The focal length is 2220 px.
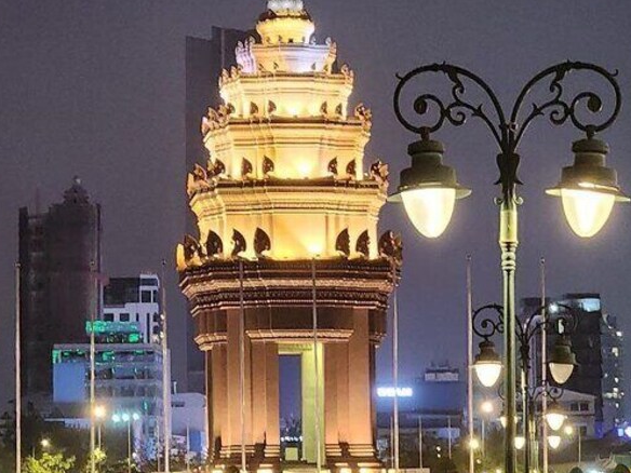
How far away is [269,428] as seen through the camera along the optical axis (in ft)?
232

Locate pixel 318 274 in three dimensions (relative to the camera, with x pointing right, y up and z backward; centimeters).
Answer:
(8, -121, -6987)

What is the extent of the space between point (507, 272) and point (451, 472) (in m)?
52.0

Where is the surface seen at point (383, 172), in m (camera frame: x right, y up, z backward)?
(2.22, 2.11, -73.15)

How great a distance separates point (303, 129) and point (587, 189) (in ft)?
173

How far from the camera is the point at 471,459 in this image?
227 ft

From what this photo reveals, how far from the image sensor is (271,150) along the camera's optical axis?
72.4 metres

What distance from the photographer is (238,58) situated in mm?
75954

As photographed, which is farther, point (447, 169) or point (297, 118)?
point (297, 118)

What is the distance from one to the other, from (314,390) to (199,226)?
7.04 m

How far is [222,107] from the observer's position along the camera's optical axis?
73.7m

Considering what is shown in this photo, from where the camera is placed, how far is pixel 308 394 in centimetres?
7257

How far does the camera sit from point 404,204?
19.6 metres

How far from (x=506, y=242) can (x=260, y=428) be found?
5022 centimetres

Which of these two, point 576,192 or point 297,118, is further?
point 297,118

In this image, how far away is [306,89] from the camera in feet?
239

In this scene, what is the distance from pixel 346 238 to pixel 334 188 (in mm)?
1713

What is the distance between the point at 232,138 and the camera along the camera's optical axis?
2864 inches

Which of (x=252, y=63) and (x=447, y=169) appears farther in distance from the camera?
(x=252, y=63)

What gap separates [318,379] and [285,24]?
12.7m

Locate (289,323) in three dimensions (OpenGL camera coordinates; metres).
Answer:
(-0.83, -2.74, -69.98)
